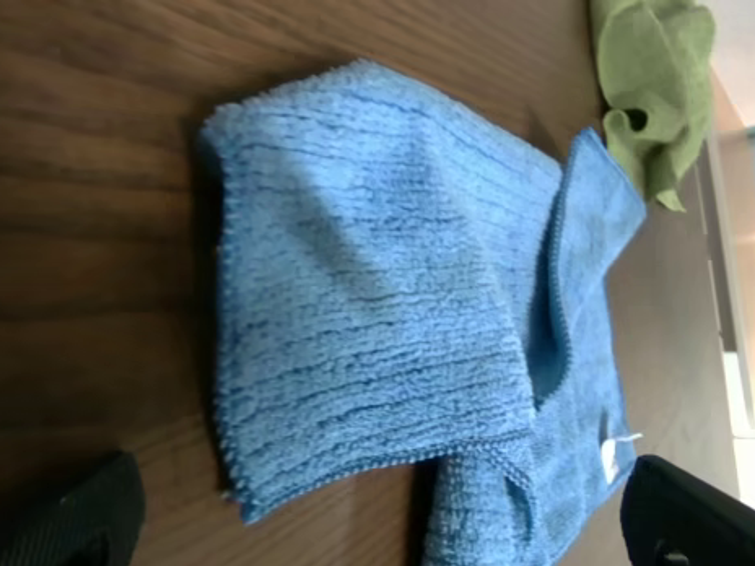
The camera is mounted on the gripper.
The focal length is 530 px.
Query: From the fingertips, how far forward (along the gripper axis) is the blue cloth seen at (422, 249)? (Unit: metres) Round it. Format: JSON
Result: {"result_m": 0.07}
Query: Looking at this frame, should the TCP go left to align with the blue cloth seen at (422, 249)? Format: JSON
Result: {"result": false}
